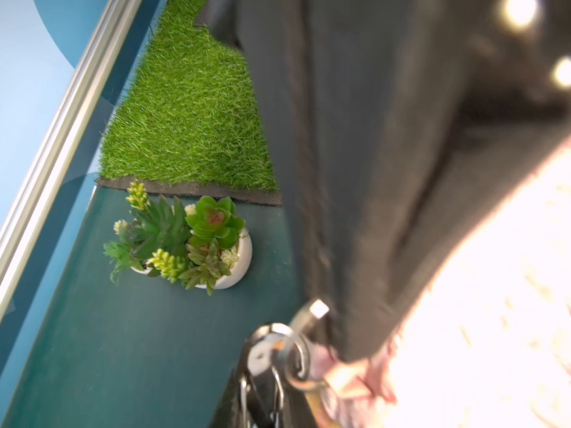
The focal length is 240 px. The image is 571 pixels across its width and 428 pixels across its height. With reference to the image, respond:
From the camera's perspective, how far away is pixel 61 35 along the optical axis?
1.048ft

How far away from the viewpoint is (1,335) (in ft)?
0.924

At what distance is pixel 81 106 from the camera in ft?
1.092

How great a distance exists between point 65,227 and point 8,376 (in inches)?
8.08

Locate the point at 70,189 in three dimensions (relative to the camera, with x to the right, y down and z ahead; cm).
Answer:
(-33.1, -3.5, 34.4)

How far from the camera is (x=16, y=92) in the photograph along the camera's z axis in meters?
0.283

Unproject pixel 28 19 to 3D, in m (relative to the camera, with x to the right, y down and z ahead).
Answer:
(-0.320, -0.227, 0.289)

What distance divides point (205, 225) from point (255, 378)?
0.495 ft

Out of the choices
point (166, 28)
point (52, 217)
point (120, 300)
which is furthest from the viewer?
point (166, 28)

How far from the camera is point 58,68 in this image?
1.047 feet

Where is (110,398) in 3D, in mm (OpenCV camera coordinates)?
(-201, 199, 248)

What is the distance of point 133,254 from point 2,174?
0.250 meters

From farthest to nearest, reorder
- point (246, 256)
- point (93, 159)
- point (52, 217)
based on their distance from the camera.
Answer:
point (93, 159) > point (52, 217) > point (246, 256)

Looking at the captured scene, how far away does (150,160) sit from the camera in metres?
0.342

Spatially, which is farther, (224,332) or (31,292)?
(31,292)

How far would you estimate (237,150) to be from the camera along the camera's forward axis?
11.93 inches

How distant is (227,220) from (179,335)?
142 mm

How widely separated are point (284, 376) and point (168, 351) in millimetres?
231

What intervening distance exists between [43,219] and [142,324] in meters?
0.200

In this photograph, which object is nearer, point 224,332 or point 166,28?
point 224,332

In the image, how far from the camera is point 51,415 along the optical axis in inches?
10.29

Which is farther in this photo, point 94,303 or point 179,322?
point 94,303

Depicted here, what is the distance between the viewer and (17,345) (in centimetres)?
29.8
